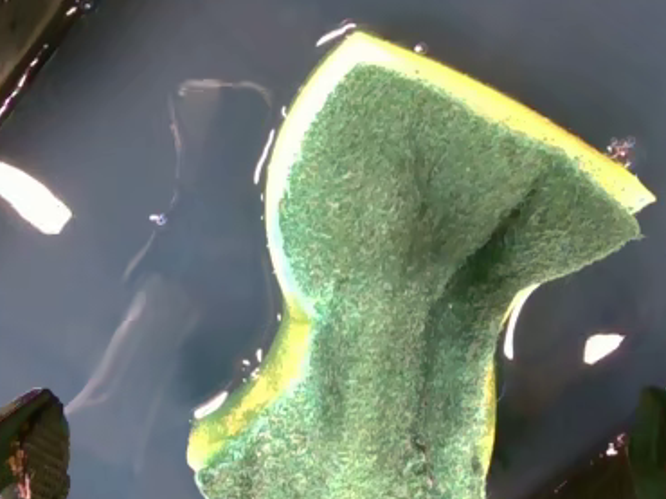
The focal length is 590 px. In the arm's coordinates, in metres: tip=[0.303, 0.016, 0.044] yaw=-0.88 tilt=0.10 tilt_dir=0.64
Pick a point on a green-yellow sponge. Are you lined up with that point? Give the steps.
Green-yellow sponge: pixel (422, 285)
Going straight down, the gripper lands at: (342, 342)
Error right in the picture ≈ 0.015 m
Error up in the picture ≈ 0.012 m
Picture right, in the arm's axes = (cos(yaw), sin(yaw)) = (cos(-0.88), sin(-0.88)) = (0.637, -0.771)
Picture up, in the arm's axes = (-sin(yaw), cos(yaw)) = (0.771, 0.637)
Move = error right · picture right + error up · picture up = 0.015 · (0.637, -0.771) + 0.012 · (0.771, 0.637) = (0.019, -0.004) m
Goal = tip + move = (0.303, 0.016) + (0.019, -0.004) = (0.322, 0.012) m
Distance to move = √(0.019² + (-0.004)²) = 0.019 m
Lined up (within 0.02 m)? 0.019 < 0.02, so yes
